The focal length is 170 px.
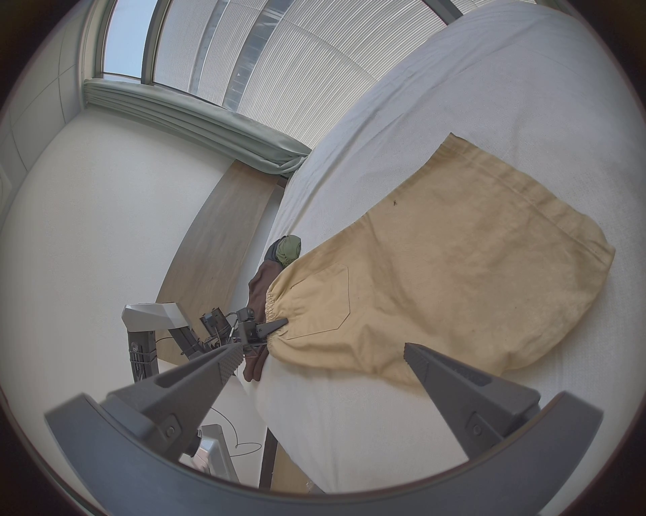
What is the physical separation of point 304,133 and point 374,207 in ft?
4.006

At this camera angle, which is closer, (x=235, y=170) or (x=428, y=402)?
(x=428, y=402)

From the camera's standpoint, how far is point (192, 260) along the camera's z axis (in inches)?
33.77

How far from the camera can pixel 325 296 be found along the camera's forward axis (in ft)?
0.990

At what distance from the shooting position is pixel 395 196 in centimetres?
25.0

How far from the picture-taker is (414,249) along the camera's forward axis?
200 millimetres

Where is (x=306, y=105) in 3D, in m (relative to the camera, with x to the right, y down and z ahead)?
(-0.114, -1.036, 0.940)

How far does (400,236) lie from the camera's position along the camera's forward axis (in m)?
0.220

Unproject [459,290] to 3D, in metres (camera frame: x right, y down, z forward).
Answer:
(0.134, 0.031, 0.142)

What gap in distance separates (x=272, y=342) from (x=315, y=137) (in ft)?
4.446

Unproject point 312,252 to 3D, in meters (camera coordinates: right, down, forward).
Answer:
(-0.020, -0.013, 0.346)

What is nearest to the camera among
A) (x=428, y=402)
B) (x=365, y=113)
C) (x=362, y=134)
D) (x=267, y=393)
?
(x=428, y=402)

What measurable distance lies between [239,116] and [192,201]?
68.3cm

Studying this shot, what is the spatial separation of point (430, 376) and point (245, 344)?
0.340 meters

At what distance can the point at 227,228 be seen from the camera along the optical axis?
102.2 centimetres

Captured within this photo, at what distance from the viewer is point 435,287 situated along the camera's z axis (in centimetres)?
16.3

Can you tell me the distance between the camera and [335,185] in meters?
0.503

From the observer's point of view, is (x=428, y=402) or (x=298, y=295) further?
(x=298, y=295)

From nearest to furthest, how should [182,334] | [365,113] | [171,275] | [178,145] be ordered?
[182,334] < [365,113] < [171,275] < [178,145]

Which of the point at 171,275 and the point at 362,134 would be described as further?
the point at 171,275

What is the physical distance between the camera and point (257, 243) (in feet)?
3.629

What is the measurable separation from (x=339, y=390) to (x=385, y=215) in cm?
26.9

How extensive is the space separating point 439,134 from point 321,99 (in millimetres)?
1098
